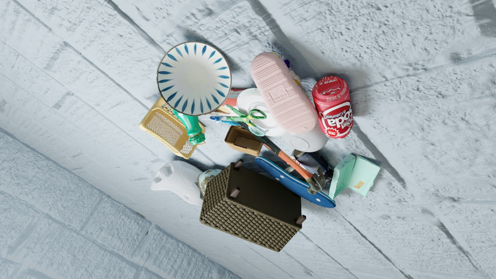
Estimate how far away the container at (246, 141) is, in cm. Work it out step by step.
Edges: (226, 133), (261, 147)
Real size ≈ 11.4 cm
Size in the image = sqrt((261 - 226)^2 + (147 - 133)^2) = 38 px
Focal length ≈ 360 px
Depth = focal length * real size / size in the image = 360 * 11.4 / 38 = 108.0 cm
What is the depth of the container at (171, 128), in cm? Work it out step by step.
Edges: (148, 111), (196, 147)
Real size ≈ 18.7 cm
Size in the image = sqrt((196 - 148)^2 + (147 - 111)^2) = 60 px
Depth = focal length * real size / size in the image = 360 * 18.7 / 60 = 112.2 cm
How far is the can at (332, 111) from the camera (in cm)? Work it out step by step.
Edges: (327, 76), (337, 138)
Real size ≈ 13.8 cm
Size in the image = sqrt((337 - 327)^2 + (138 - 76)^2) = 63 px
Depth = focal length * real size / size in the image = 360 * 13.8 / 63 = 78.9 cm
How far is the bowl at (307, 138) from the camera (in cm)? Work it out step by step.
Edges: (281, 137), (328, 139)
Real size ≈ 12.1 cm
Size in the image = sqrt((328 - 281)^2 + (139 - 137)^2) = 47 px
Depth = focal length * real size / size in the image = 360 * 12.1 / 47 = 92.7 cm
